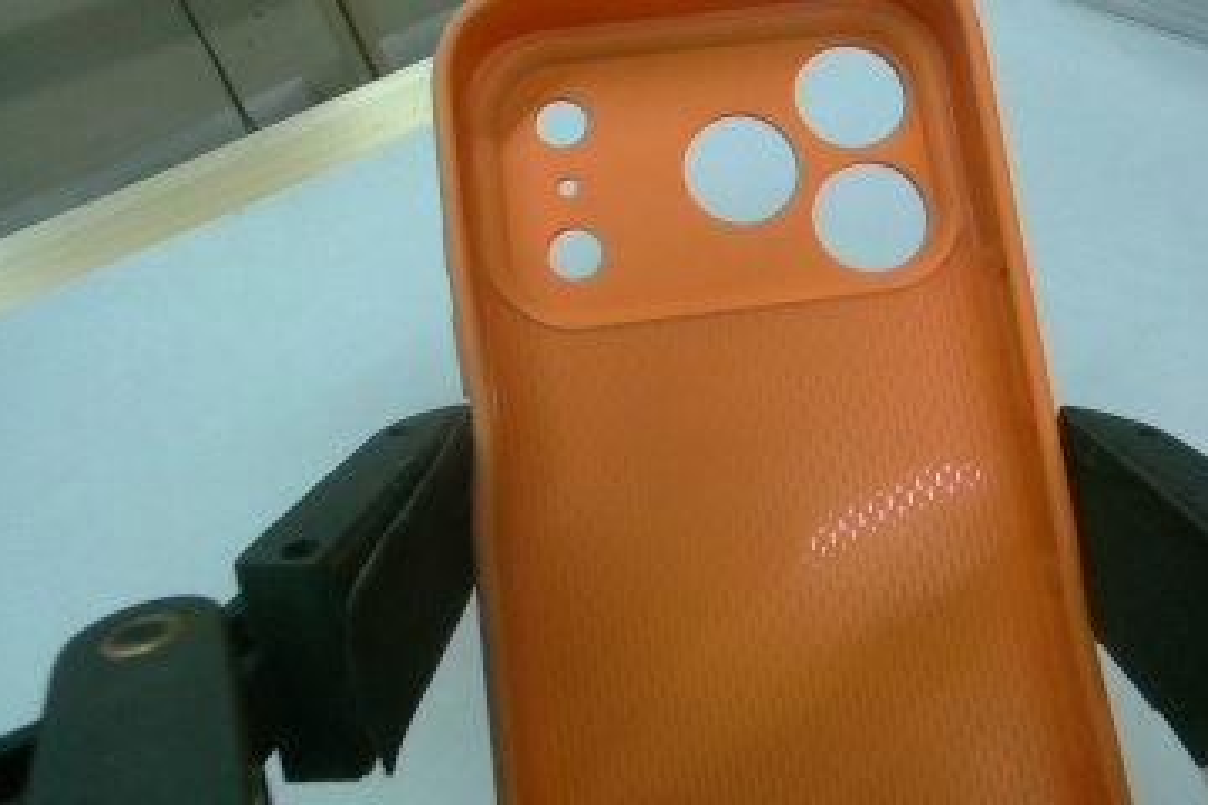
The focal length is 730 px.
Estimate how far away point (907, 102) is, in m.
0.097
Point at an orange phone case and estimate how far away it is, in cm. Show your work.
Location: (783, 608)
Opposite edges: (477, 430), (1045, 378)
Span in pixels = sqrt((1045 - 477)^2 + (430 - 378)^2) = 570 px
Physical span: about 6.8 cm
Depth = focal length * physical span / span in pixels = 730 * 6.8 / 570 = 8.7 cm
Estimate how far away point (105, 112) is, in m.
1.106
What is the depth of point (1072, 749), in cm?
8.4
